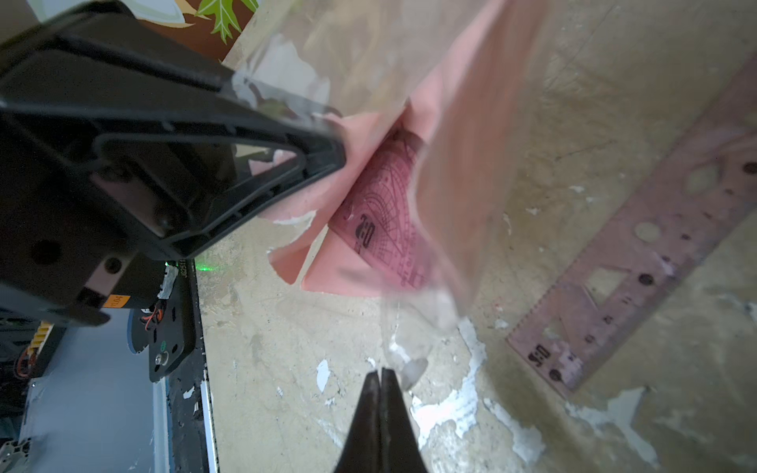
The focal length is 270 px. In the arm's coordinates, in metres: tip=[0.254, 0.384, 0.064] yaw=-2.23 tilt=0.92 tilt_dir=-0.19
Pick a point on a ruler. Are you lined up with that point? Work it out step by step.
Ruler: at (600, 291)
Where the gripper would land if it went straight down: (430, 370)
Offset right in the image ≈ 0.077 m
Offset up in the image ≈ 0.033 m
Image right, in the arm's axes = (cos(yaw), sin(yaw)) = (cos(-2.23), sin(-2.23)) = (-0.612, -0.790)
Image up, in the arm's axes = (-sin(yaw), cos(yaw)) = (0.790, -0.612)
Move = offset right · image right + offset up · image up = 0.077 · (-0.612, -0.790) + 0.033 · (0.790, -0.612) = (-0.021, -0.081) m
Goal = tip + move = (0.254, 0.384) + (-0.021, -0.081) = (0.233, 0.303) m
Distance to move = √((-0.021)² + (-0.081)²) = 0.084 m
Lined up (within 0.02 m)? 0.084 ≥ 0.02, so no
